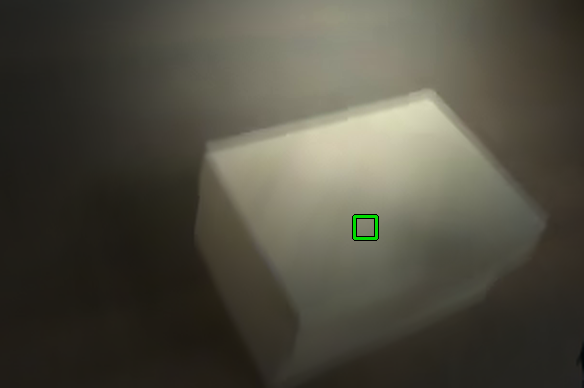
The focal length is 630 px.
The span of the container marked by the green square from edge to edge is 22 centimetres.
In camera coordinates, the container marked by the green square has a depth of 39 centimetres.
